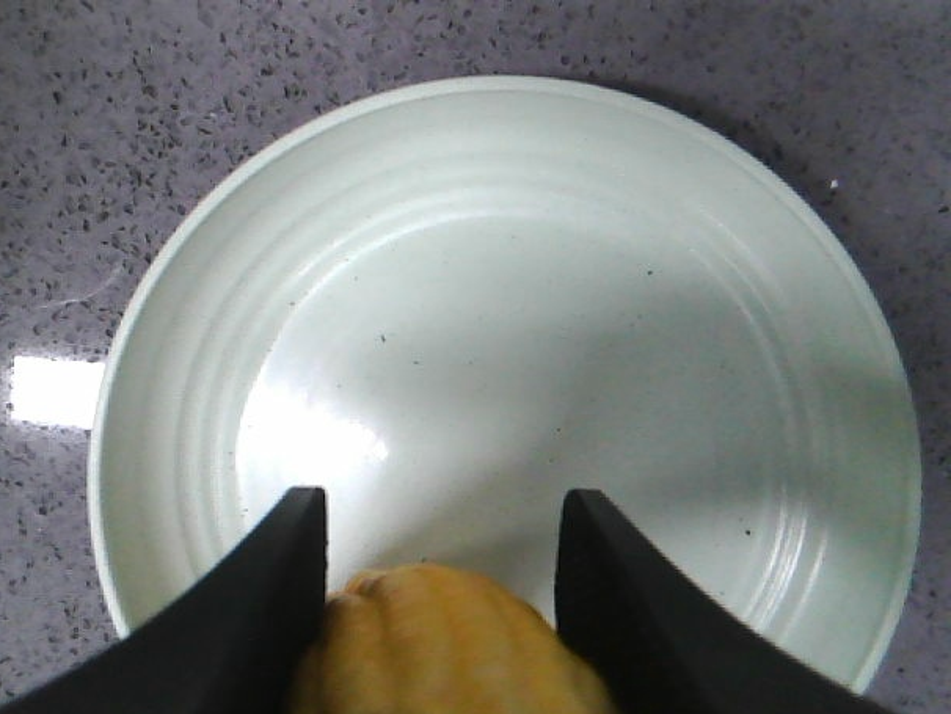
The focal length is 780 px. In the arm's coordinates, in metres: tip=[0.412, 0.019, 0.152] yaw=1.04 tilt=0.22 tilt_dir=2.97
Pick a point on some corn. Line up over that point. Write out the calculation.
Corn: pixel (429, 659)
Going straight down, the gripper lands at: (447, 547)
Gap right in the picture ≈ -0.001 m
Gap up in the picture ≈ 0.001 m
Picture right, in the arm's axes = (cos(yaw), sin(yaw)) = (cos(1.04), sin(1.04)) = (0.506, 0.862)
Picture up, in the arm's axes = (-sin(yaw), cos(yaw)) = (-0.862, 0.506)
Move = gap right × picture right + gap up × picture up = -0.001 × (0.506, 0.862) + 0.001 × (-0.862, 0.506) = (-0.001, 0.000) m
Target = tip + move = (0.412, 0.019) + (-0.001, 0.000) = (0.411, 0.019) m
Length of the move = √((-0.001)² + 0.000²) = 0.001 m
Already lined up (within 0.02 m)? 0.001 < 0.02, so yes
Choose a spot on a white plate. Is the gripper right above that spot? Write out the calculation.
White plate: pixel (471, 298)
Going straight down, the gripper lands at: (447, 547)
Gap right in the picture ≈ -0.001 m
Gap up in the picture ≈ 0.031 m
Picture right, in the arm's axes = (cos(yaw), sin(yaw)) = (cos(1.04), sin(1.04)) = (0.506, 0.862)
Picture up, in the arm's axes = (-sin(yaw), cos(yaw)) = (-0.862, 0.506)
Move = gap right × picture right + gap up × picture up = -0.001 × (0.506, 0.862) + 0.031 × (-0.862, 0.506) = (-0.027, 0.015) m
Target = tip + move = (0.412, 0.019) + (-0.027, 0.015) = (0.385, 0.034) m
Length of the move = √((-0.027)² + 0.015²) = 0.031 m
Lined up (within 0.02 m)? 0.031 ≥ 0.02, so no
